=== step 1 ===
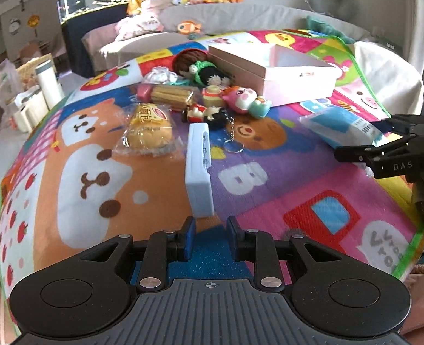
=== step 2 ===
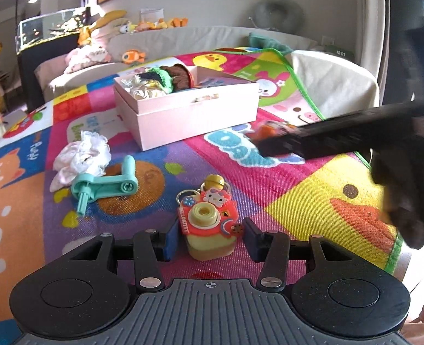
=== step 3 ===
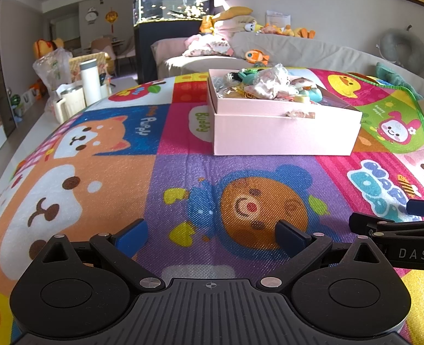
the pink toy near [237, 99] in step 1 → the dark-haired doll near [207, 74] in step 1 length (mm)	104
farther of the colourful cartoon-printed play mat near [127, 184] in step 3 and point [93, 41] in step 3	point [93, 41] in step 3
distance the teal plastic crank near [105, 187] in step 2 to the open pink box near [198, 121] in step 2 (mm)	153
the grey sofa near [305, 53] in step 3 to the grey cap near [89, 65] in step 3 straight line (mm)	1265
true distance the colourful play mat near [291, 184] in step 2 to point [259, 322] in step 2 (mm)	189
